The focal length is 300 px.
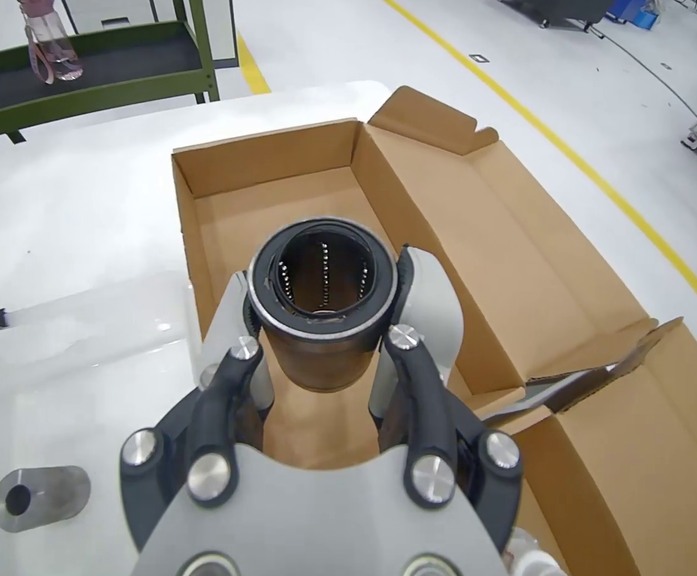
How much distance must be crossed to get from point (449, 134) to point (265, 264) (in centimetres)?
40.4

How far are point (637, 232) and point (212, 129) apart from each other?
6.133ft

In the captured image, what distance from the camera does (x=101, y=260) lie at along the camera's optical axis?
0.300 metres

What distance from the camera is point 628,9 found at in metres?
3.093

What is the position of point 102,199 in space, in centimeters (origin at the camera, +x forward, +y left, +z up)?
(33.2, 29.8, 10.6)

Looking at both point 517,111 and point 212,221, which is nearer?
point 212,221

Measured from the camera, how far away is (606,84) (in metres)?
2.236

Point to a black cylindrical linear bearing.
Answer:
[321,305]

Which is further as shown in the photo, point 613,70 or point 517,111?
point 613,70

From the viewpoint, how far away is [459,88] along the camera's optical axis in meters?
1.743

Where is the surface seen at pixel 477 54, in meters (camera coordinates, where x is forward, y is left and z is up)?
(2.042, -0.938, 1.699)

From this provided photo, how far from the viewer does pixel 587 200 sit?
4.687ft

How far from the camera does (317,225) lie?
118mm

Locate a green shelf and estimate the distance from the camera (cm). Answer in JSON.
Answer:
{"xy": [137, 55], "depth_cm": 76.6}

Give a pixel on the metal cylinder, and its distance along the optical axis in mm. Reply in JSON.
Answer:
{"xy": [39, 495], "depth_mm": 170}

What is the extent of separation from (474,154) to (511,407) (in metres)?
0.385

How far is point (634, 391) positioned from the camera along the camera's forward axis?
0.280m

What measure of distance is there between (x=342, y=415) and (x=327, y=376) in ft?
0.525

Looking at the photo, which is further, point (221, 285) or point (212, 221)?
point (212, 221)

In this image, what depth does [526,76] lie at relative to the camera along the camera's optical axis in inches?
78.54
